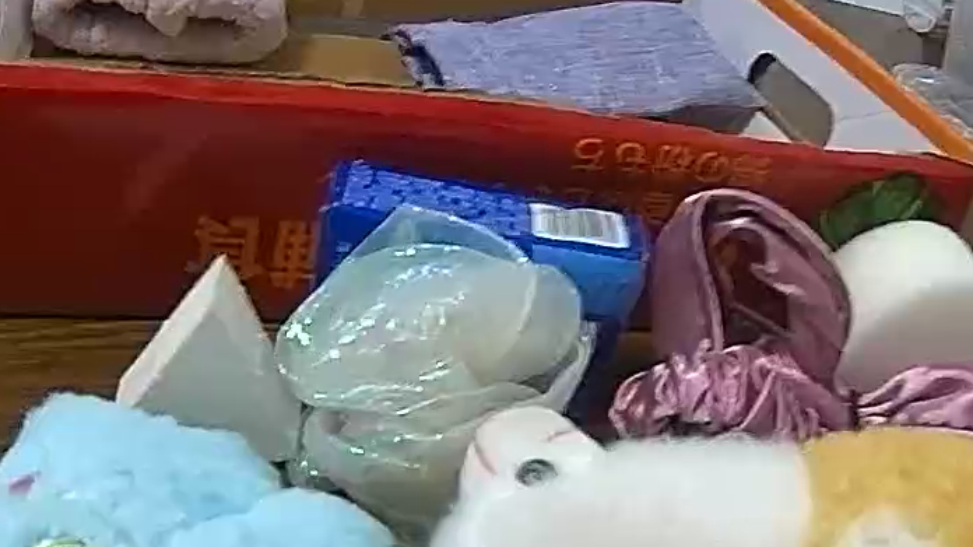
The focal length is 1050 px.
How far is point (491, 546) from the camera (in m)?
0.153
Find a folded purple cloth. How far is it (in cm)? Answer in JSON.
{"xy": [592, 62], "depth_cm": 41.7}
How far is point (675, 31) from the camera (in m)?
0.439
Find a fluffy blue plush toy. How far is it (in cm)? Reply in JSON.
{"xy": [144, 544], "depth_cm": 15.6}
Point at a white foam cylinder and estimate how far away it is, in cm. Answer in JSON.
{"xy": [927, 300], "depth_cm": 28.1}
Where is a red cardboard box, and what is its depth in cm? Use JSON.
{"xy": [144, 181], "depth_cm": 22.9}
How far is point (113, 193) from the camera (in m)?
0.228
